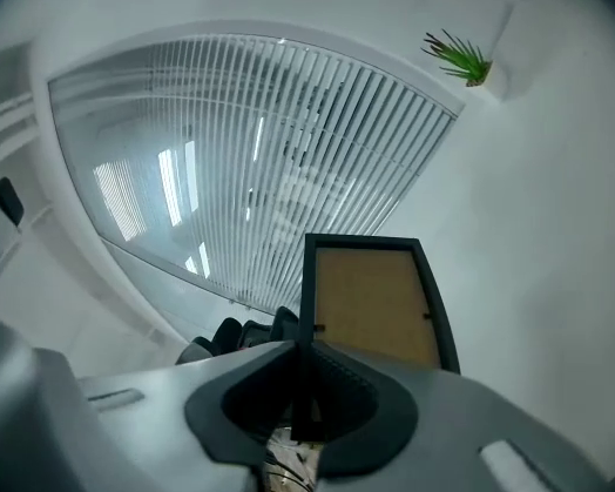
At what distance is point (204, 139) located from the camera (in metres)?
0.405

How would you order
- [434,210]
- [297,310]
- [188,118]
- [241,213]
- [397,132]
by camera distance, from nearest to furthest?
1. [434,210]
2. [397,132]
3. [188,118]
4. [241,213]
5. [297,310]

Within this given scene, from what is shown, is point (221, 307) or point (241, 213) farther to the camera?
point (221, 307)

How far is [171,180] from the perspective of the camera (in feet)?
1.659

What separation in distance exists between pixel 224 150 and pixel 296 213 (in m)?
0.267

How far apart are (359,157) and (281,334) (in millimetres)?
717

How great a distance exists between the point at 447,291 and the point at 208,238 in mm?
766

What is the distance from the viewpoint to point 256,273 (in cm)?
76.4

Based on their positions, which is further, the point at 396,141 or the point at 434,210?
the point at 396,141

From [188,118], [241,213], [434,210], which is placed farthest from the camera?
[241,213]

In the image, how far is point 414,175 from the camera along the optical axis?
0.375 meters

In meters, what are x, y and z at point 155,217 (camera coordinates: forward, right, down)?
(0.645, -0.680, -0.133)

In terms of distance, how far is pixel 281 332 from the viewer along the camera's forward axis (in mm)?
721

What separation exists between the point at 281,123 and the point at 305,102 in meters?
0.074

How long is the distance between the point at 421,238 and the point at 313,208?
30.0 cm

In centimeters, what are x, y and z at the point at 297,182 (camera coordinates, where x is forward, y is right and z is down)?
(45.7, -2.6, -16.9)

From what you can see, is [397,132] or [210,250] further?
[210,250]

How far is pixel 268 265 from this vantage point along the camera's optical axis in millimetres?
714

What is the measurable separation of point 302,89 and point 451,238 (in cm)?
39.7

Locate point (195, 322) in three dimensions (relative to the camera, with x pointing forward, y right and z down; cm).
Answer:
(153.8, -114.5, 77.5)

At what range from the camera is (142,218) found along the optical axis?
66.8 cm

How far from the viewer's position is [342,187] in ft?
1.444

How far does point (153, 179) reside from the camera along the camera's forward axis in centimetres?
51.1
